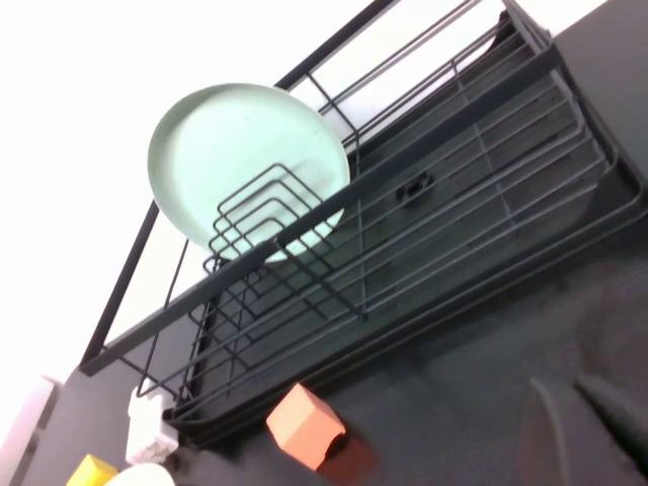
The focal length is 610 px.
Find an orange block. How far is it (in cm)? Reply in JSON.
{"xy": [305, 425], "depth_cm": 9.3}
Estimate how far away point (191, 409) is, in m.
0.54
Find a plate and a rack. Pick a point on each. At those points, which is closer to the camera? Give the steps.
Plate: at (228, 134), depth ~ 59.5 cm
Rack: at (489, 174), depth ~ 51.6 cm
Depths: 51.6 < 59.5
Closer to the camera: rack
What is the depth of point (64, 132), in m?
0.68
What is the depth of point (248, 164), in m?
0.61
